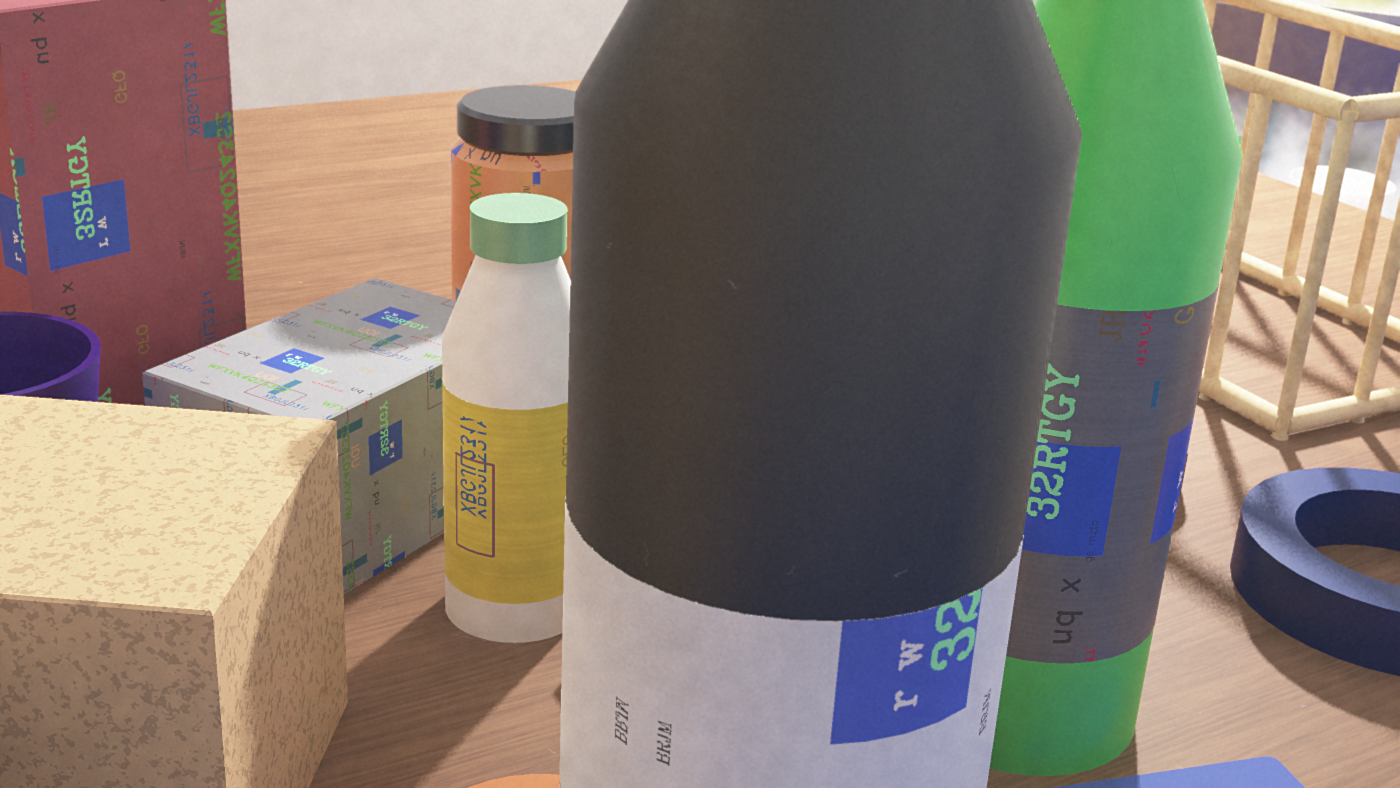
(1) Guess how far the bottle seen at column 507, row 423 is from the lens. Measure in metres.
Solution: It's about 0.524 m away.
(2) Tell me if the spot at column 1354, row 608 is farther away than the spot at column 397, row 277. True or false?
Solution: false
(3) From the camera, how far is the spot at column 1311, row 31, in metres?
Solution: 2.131 m from the camera.
(4) More than 0.39 m between the camera and the spot at column 929, row 356? True or false?
Solution: false
(5) Identify whichever of the spot at column 931, row 279 and the spot at column 550, row 462 lies farther from the camera.
Solution: The spot at column 550, row 462.
